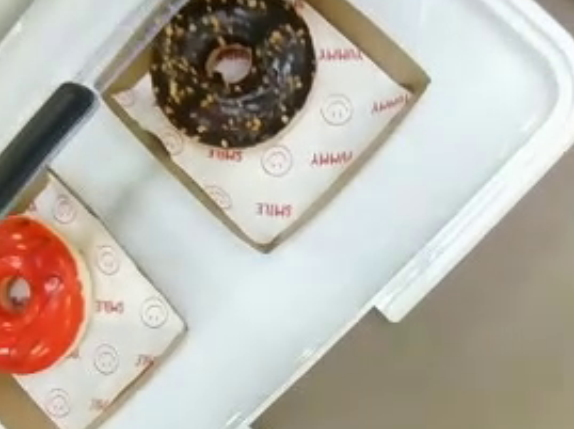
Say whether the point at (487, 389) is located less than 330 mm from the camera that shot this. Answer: no
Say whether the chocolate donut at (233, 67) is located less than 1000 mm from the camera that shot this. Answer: yes
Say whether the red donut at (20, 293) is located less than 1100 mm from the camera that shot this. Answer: yes
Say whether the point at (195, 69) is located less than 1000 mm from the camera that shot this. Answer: yes
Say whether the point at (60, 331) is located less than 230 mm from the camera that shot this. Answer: no
